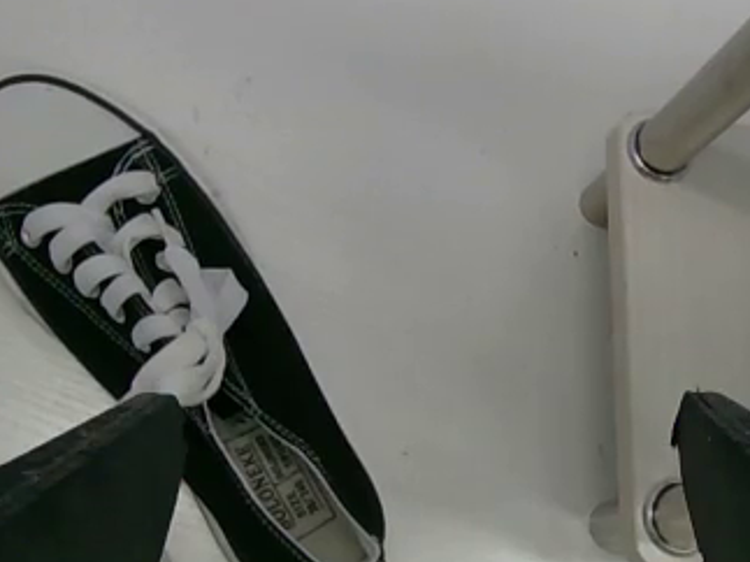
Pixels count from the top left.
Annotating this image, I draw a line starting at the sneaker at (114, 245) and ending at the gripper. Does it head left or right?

right

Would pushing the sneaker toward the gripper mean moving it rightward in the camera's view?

yes

